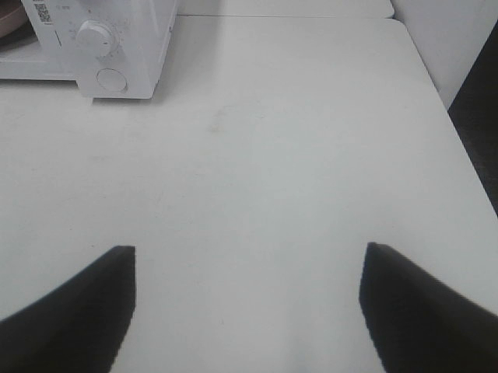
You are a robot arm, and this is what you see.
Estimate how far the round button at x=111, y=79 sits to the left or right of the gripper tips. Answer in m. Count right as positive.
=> -0.163
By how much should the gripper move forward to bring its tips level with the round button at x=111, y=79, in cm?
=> 40.0
